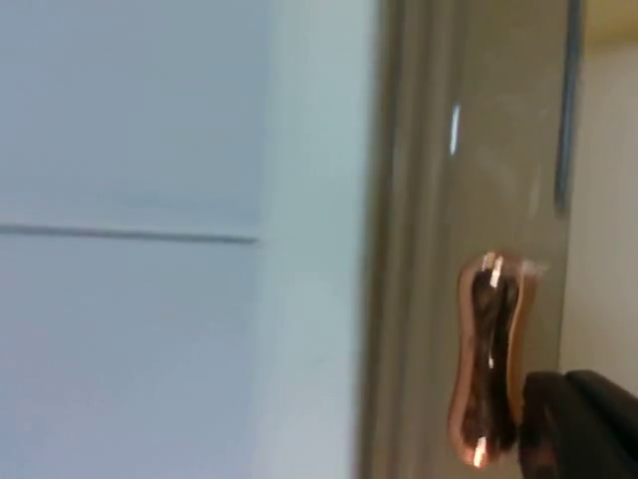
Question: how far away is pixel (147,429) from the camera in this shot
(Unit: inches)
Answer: 16.4 in

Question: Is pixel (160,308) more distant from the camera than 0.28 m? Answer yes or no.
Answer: yes

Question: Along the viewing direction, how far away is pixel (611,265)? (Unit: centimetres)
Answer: 36.1 cm

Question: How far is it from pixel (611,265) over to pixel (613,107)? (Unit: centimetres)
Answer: 9.3 cm

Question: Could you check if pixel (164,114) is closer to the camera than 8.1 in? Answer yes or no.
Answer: no

